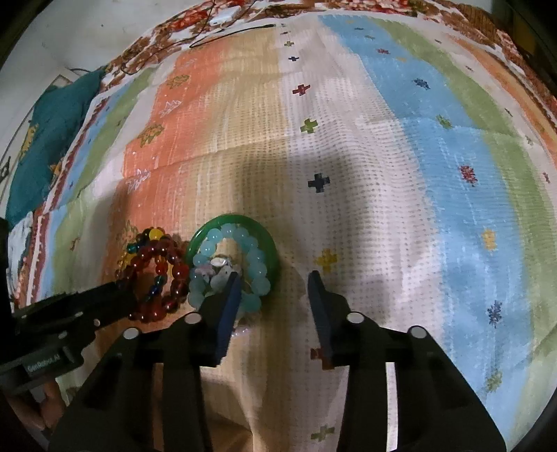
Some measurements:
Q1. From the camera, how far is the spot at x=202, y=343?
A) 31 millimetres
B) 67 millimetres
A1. B) 67 millimetres

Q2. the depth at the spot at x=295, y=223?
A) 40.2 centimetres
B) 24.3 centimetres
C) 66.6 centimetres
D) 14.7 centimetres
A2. D) 14.7 centimetres

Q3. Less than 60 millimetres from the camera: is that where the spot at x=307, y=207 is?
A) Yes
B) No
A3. B) No

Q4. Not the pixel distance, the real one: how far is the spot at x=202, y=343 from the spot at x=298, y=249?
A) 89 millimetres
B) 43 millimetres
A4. A) 89 millimetres

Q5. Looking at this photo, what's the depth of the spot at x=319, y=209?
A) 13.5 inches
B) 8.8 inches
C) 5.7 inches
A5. C) 5.7 inches

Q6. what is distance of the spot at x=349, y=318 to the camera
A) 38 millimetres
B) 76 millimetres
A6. B) 76 millimetres

